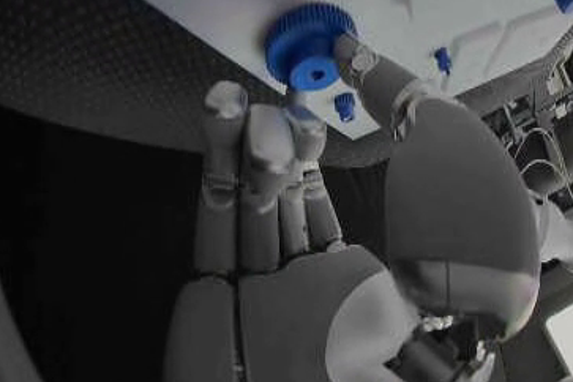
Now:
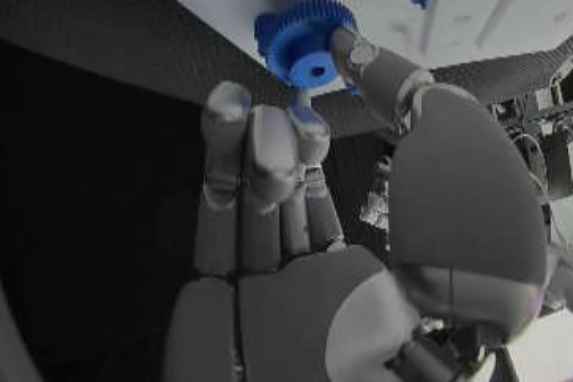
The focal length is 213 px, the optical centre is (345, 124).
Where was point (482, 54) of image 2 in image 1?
[487, 78]
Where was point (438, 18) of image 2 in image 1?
[454, 71]
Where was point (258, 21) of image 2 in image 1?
[337, 100]
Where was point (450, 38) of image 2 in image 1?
[463, 78]
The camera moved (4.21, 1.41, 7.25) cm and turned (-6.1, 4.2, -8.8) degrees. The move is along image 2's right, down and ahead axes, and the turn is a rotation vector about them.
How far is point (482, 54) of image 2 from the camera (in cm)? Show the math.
In image 1: (487, 78)
Lens distortion: too large to triangulate
Depth by eye ≈ 23.1 cm
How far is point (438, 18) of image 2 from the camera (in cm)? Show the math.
In image 1: (454, 71)
Lens distortion: too large to triangulate
Depth by eye ≈ 15.4 cm
